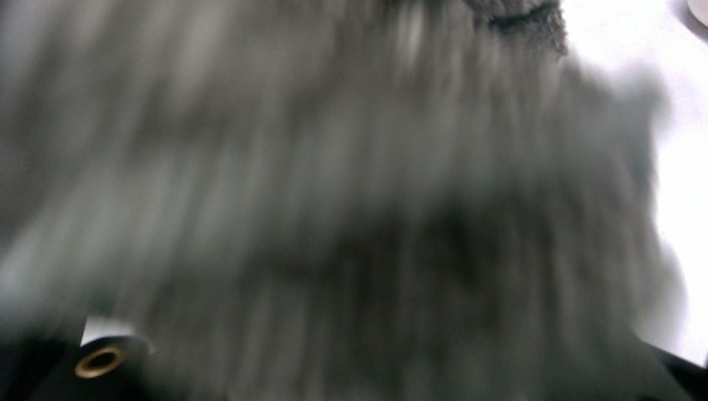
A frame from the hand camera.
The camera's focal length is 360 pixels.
The camera sees the surface at x=591, y=39 at a depth of 8 inches.
The surface at x=662, y=74 sits 7 inches from the camera.
Looking through the camera, the surface at x=652, y=37 is about 8 inches away.
The range from the camera to the surface at x=658, y=52 is 7 inches.
The depth of the surface at x=623, y=86 is 7 inches.
From the viewpoint of this photo, the surface at x=682, y=86 is 7 inches away.
